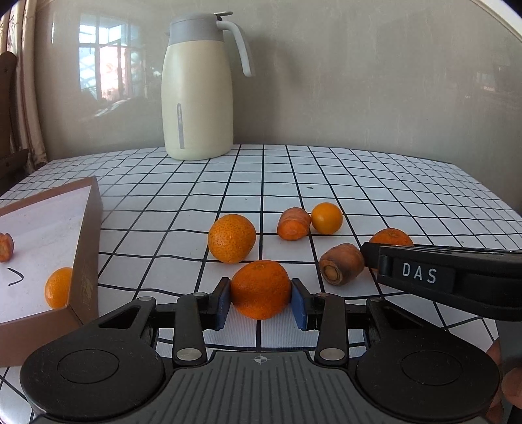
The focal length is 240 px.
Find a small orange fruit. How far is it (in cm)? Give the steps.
Pixel: (231, 240)
Opposite edges: (217, 259), (244, 217)
Apparent size = √((244 − 217)² + (259 − 217)²) = 50 px
Actual size ≈ 3.9 cm
Depth = focal length × actual size / apparent size = 240 × 3.9 / 50 = 18.7 cm
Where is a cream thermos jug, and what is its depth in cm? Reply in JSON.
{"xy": [196, 78], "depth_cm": 34.0}
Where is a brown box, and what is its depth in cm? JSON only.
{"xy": [84, 301], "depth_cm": 12.3}
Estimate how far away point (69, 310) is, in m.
0.098
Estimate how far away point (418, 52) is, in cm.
38.0
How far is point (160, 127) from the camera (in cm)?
51.2
